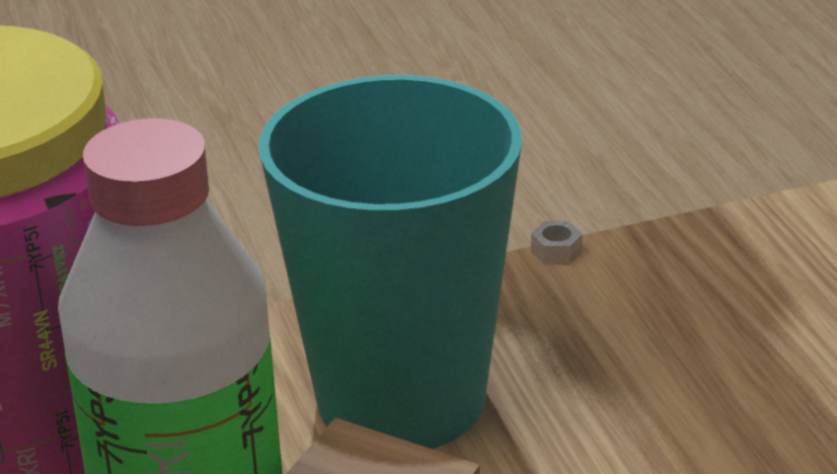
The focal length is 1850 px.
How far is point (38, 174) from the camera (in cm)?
50.1
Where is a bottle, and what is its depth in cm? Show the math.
Position in the image: (166, 317)
Endpoints: (58, 310), (266, 291)
Size in pixels = √((266 − 58)² + (310 − 291)²) = 209 px
True size ≈ 5.3 cm
Distance from the camera = focal length × true size / size in pixels = 1850 × 5.3 / 209 = 46.9 cm
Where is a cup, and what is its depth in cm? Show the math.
Position in the image: (399, 265)
Endpoints: (279, 241), (502, 273)
Size in pixels = √((502 − 279)² + (273 − 241)²) = 225 px
True size ≈ 6.8 cm
Distance from the camera = focal length × true size / size in pixels = 1850 × 6.8 / 225 = 55.9 cm
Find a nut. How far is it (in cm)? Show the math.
Position in the image: (557, 242)
Endpoints: (531, 242), (581, 242)
Size in pixels = 581 − 531 = 50 px
True size ≈ 1.8 cm
Distance from the camera = focal length × true size / size in pixels = 1850 × 1.8 / 50 = 66.6 cm
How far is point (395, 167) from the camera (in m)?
0.59
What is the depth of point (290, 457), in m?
0.58
